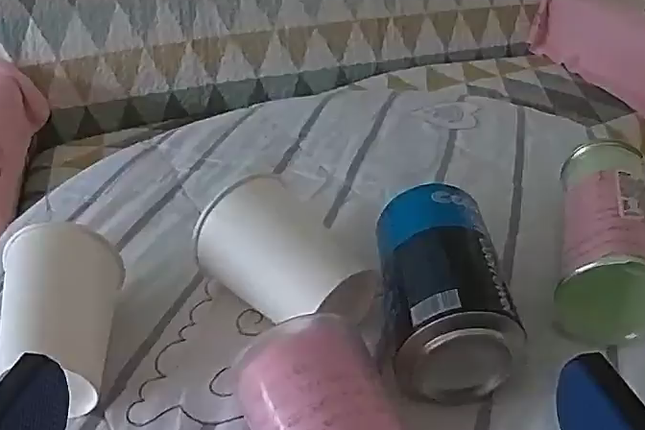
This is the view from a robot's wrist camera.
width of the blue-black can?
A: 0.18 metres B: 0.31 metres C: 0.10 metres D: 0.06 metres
D
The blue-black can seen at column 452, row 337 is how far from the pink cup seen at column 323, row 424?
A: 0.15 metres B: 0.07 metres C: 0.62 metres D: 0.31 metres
B
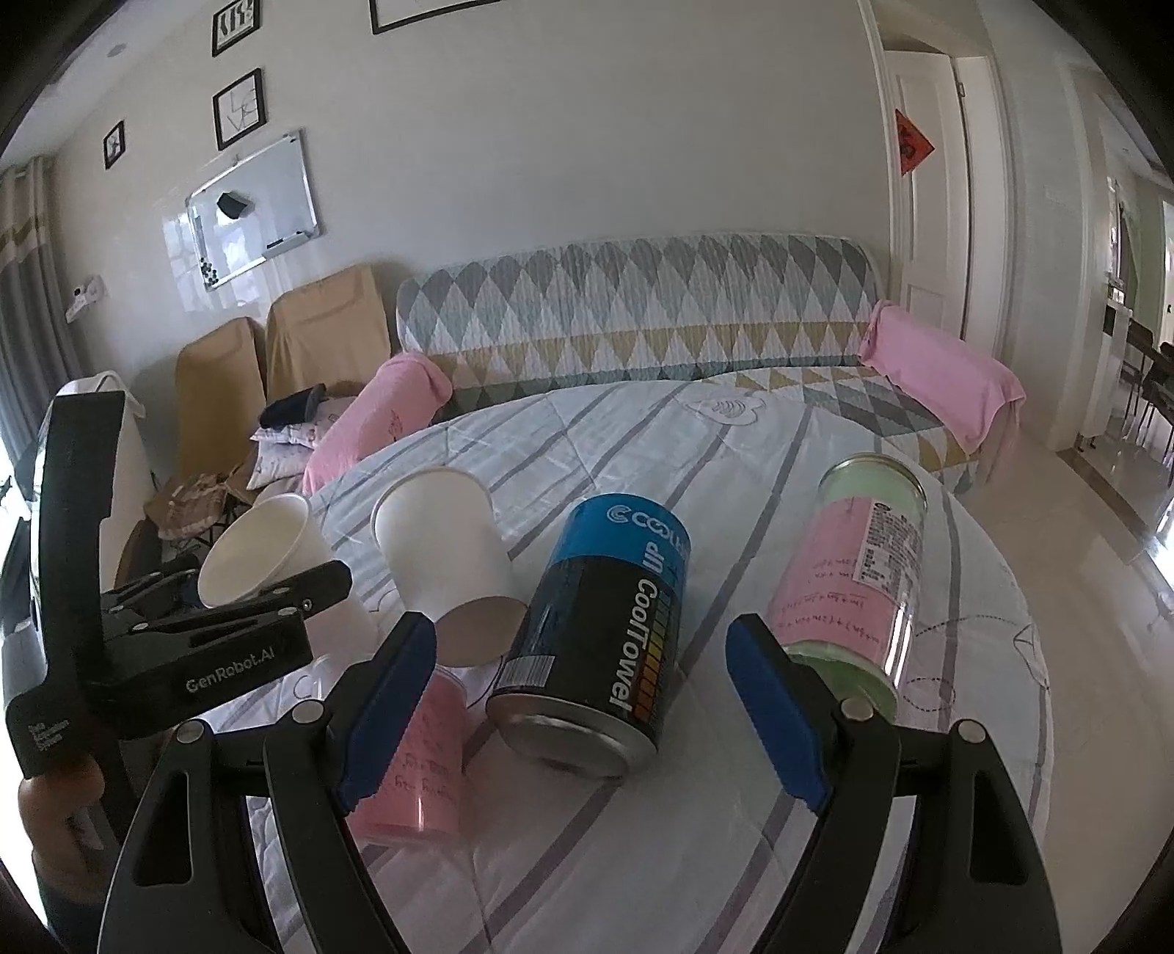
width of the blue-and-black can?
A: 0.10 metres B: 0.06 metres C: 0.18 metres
B
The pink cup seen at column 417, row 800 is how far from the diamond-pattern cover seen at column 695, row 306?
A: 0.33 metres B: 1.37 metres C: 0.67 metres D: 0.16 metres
B
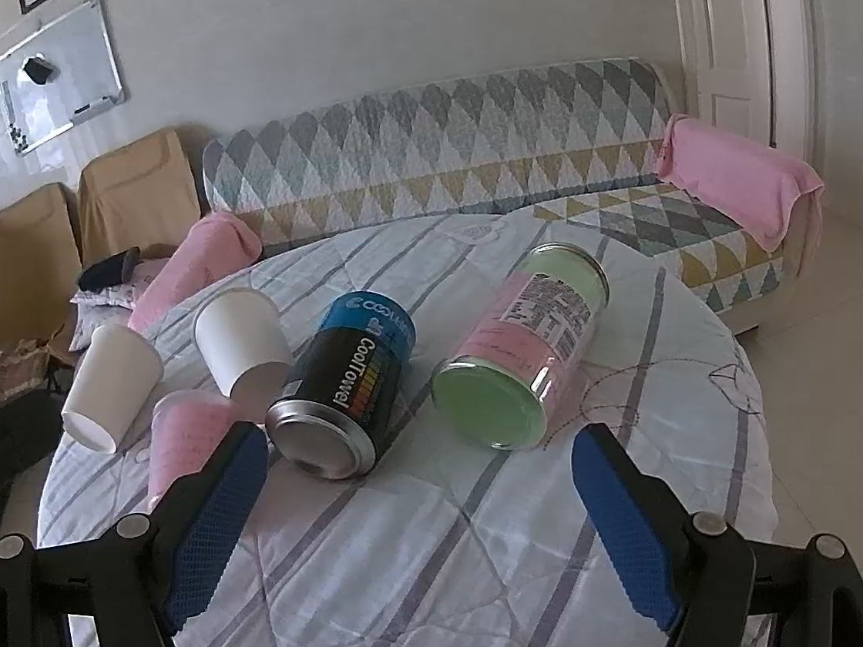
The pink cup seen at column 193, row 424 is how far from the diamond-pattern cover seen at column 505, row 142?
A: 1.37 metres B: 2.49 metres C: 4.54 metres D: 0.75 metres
A
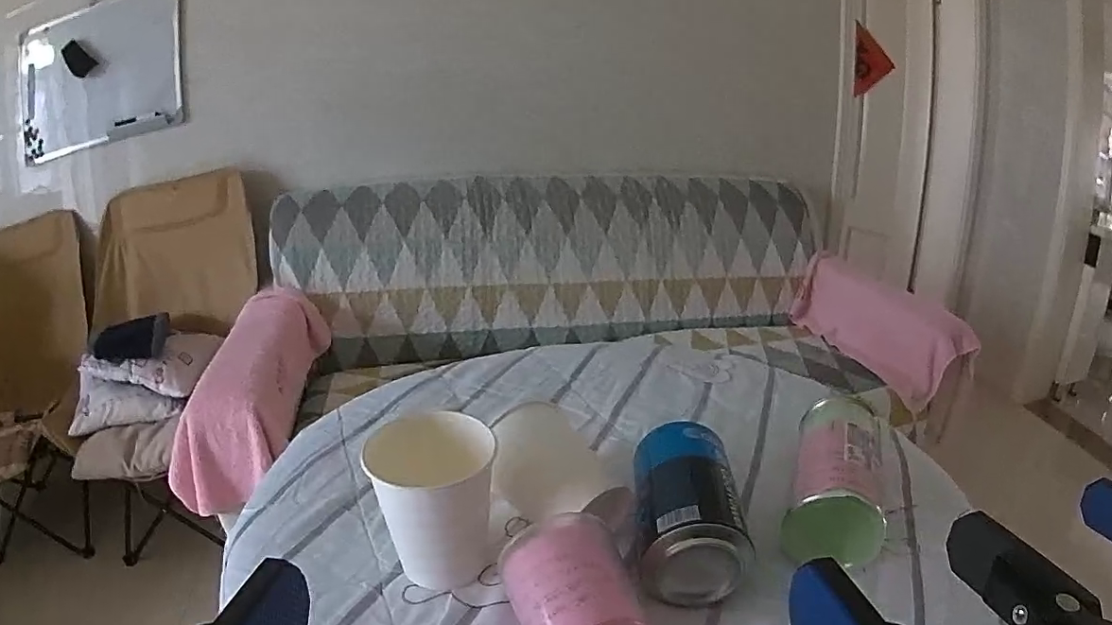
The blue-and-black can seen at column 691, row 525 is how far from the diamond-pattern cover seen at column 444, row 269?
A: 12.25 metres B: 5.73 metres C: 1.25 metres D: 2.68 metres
C
